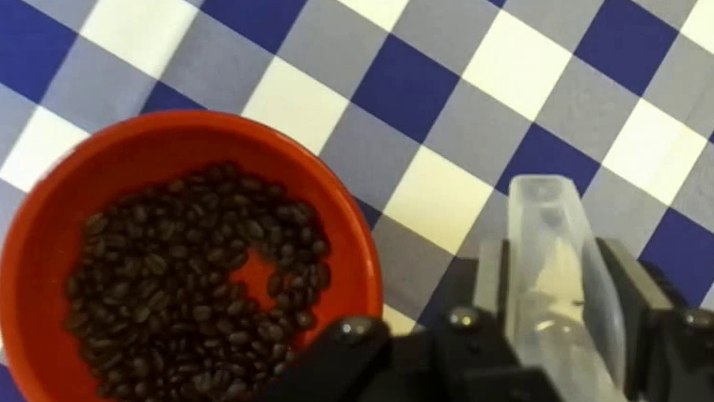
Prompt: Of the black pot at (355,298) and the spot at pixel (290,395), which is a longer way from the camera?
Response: Can't see any black pot.

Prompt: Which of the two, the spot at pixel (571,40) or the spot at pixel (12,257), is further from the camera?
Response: The spot at pixel (571,40).

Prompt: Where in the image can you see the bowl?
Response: (35,282)

